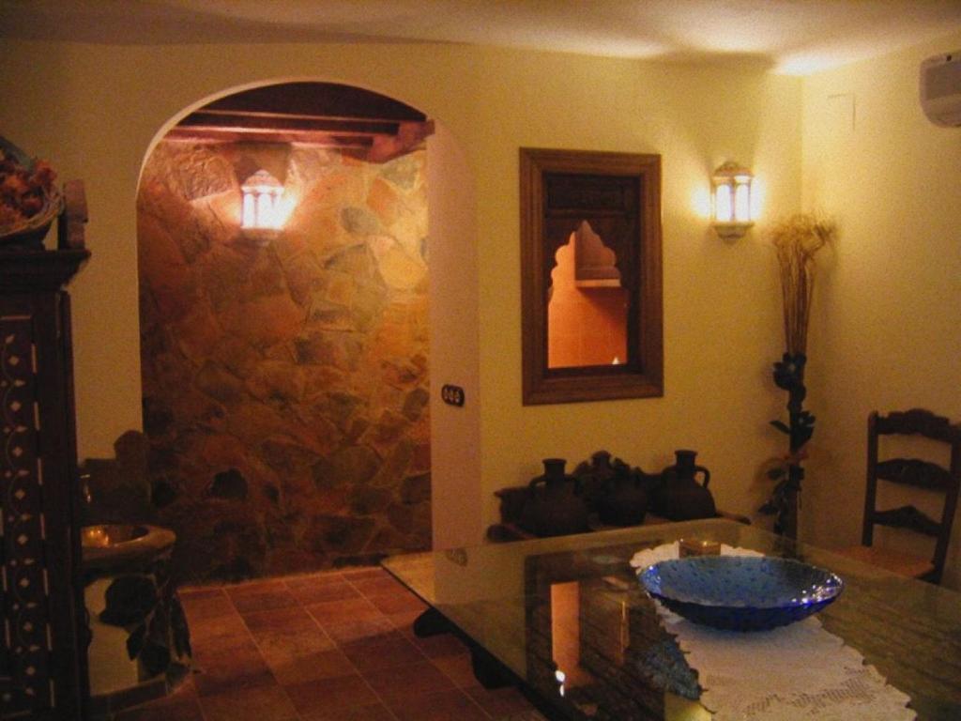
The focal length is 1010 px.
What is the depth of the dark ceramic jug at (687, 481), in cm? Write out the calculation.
Endpoints: (687, 449), (687, 520)
Real span: about 28.7 cm
Span in pixels = 520 - 449 = 71 px
Distance = focal length * real span / span in pixels = 1010 * 28.7 / 71 = 408.3 cm
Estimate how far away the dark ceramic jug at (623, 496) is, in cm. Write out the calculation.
Endpoints: (624, 471), (624, 527)
Real span: about 21.8 cm
Span in pixels = 527 - 471 = 56 px
Distance = focal length * real span / span in pixels = 1010 * 21.8 / 56 = 393.2 cm
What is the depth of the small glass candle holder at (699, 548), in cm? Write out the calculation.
Endpoints: (678, 548), (721, 545)
Real span: about 10.9 cm
Span in pixels = sqrt((721 - 678)^2 + (548 - 545)^2) = 43 px
Distance = focal length * real span / span in pixels = 1010 * 10.9 / 43 = 256.0 cm
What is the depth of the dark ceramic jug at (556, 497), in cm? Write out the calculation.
Endpoints: (556, 458), (556, 536)
Real span: about 29.8 cm
Span in pixels = 536 - 458 = 78 px
Distance = focal length * real span / span in pixels = 1010 * 29.8 / 78 = 385.9 cm
